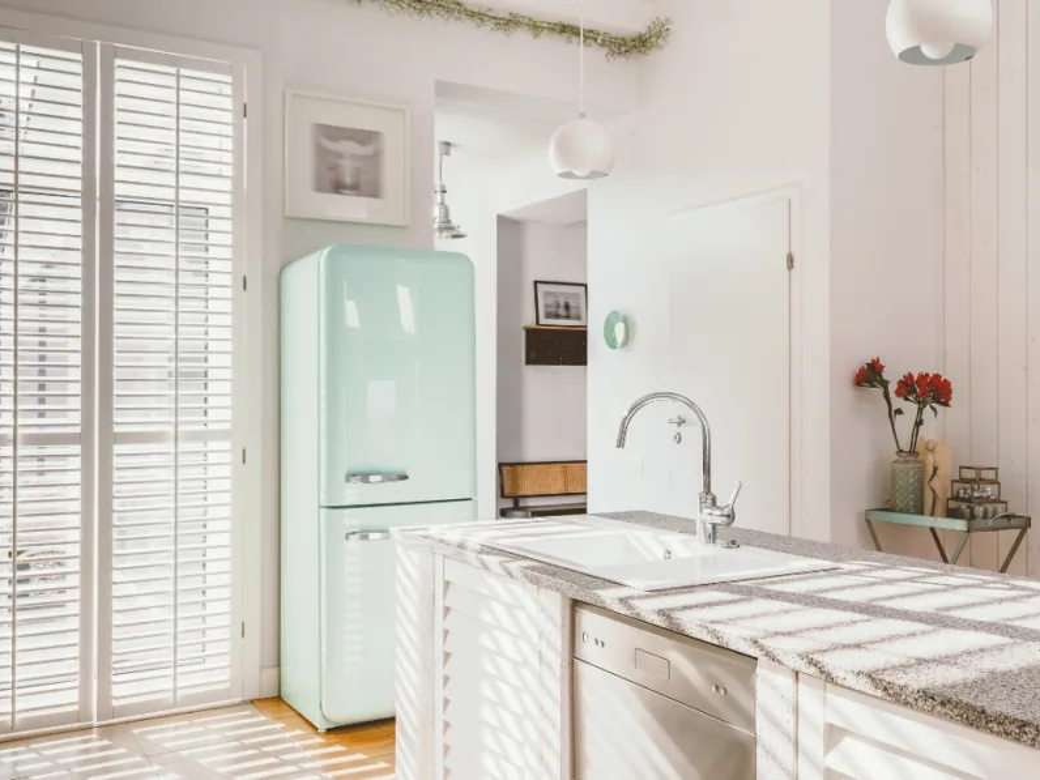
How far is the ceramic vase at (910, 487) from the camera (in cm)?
397.1
